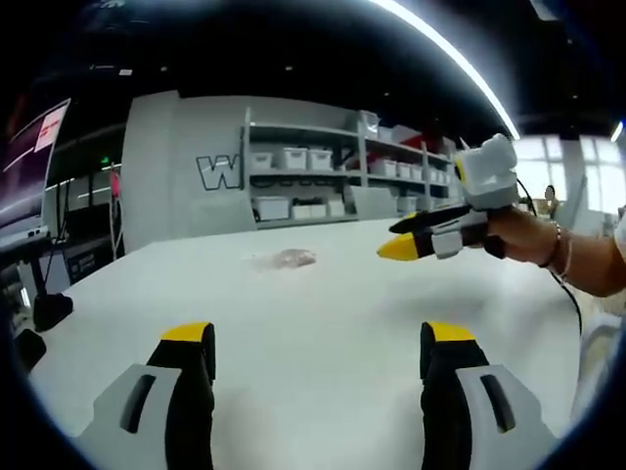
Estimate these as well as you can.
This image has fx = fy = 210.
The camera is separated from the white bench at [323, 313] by 22.2 cm.
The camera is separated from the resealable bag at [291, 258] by 41.6 cm.
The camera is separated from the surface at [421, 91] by 253.0 cm.
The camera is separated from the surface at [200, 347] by 7.2 cm.
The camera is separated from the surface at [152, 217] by 193.3 cm.
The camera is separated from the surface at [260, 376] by 12.4 cm.
